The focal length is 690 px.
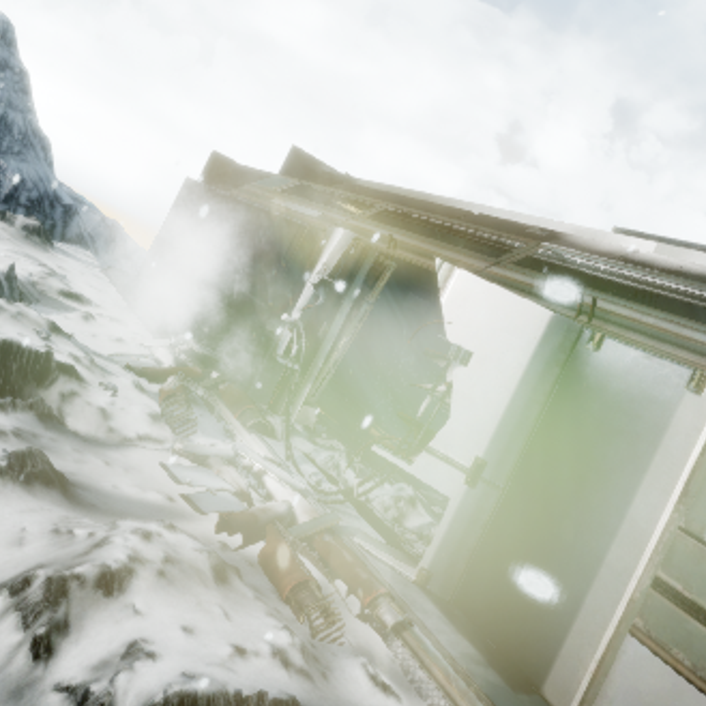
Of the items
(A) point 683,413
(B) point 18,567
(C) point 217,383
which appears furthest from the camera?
(C) point 217,383

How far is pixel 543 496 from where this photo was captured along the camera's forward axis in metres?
5.89

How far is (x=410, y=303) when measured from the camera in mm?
20825

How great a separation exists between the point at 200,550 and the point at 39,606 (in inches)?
43.6

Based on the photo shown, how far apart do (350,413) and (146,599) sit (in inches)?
453

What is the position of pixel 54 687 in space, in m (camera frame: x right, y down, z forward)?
(-1.45, 1.61, 3.61)

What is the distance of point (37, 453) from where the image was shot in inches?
207

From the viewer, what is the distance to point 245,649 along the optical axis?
13.6 feet

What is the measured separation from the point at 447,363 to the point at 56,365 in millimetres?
4218

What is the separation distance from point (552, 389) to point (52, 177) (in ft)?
56.5

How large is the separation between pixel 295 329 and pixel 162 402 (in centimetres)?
193

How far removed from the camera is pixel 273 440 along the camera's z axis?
855 centimetres

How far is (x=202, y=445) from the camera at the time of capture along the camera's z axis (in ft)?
24.0

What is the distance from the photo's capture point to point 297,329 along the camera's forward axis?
976 centimetres

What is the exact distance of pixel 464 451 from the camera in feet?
20.4

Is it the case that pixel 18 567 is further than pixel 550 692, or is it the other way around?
pixel 550 692

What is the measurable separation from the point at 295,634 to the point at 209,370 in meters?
6.17

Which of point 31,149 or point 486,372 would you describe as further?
point 31,149

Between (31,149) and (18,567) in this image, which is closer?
(18,567)

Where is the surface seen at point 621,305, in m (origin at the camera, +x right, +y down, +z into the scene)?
(2.56, -0.47, 6.42)

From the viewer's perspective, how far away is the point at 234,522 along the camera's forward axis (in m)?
5.76

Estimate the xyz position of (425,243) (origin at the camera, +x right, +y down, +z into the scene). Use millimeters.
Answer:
(999, -1510, 9113)

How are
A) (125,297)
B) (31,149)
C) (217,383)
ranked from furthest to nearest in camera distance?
(31,149) → (125,297) → (217,383)
